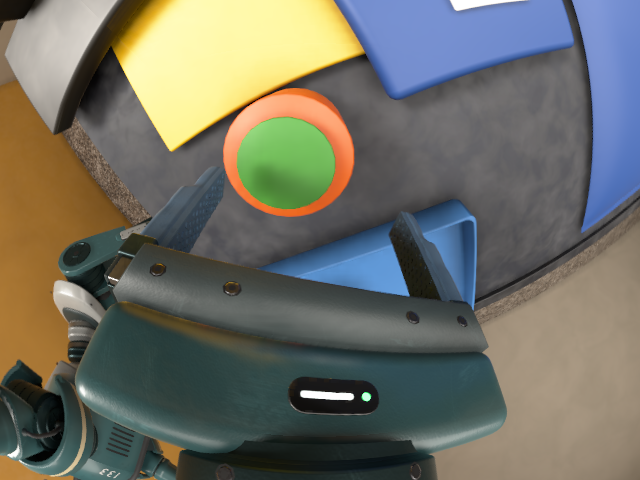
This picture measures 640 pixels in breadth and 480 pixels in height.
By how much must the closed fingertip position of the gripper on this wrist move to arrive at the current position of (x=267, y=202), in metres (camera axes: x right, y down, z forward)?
(-0.034, -0.004, 0.026)

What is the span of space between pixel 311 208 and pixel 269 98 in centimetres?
8.8

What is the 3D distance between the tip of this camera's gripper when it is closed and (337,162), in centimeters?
3.9

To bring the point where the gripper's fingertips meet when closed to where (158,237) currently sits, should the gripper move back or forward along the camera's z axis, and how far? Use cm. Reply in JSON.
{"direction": "back", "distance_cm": 7.2}

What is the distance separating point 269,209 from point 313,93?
0.333ft

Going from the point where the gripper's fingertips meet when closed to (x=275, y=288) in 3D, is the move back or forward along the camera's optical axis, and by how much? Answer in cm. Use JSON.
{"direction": "back", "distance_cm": 8.8}

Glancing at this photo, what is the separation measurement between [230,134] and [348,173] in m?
0.089

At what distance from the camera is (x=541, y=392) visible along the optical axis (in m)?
1.107

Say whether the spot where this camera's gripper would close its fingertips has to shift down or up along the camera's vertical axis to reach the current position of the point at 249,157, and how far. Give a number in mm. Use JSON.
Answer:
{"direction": "up", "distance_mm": 32}

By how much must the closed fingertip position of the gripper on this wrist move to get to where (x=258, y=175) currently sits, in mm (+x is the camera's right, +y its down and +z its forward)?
(-37, -21, 12)

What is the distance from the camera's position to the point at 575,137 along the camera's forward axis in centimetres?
20.2

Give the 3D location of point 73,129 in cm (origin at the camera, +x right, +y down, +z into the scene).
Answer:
(-134.0, -60.1, 78.8)

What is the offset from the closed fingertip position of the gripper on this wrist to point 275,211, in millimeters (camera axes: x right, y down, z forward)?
(-31, 1, 44)

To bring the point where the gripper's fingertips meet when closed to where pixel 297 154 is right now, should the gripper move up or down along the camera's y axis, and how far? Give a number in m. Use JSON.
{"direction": "up", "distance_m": 0.032}

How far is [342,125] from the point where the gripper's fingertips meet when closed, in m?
0.057

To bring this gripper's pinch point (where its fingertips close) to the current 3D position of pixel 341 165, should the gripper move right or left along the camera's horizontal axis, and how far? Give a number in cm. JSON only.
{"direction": "right", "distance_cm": 1.9}

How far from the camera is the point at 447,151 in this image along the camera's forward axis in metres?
0.240

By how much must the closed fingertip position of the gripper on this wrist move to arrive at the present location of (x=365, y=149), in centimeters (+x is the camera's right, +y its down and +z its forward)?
(5.1, -7.0, 9.3)

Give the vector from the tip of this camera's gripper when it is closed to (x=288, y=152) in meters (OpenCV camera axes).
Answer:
(-0.016, -0.033, 0.002)

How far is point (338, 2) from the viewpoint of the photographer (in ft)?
0.435
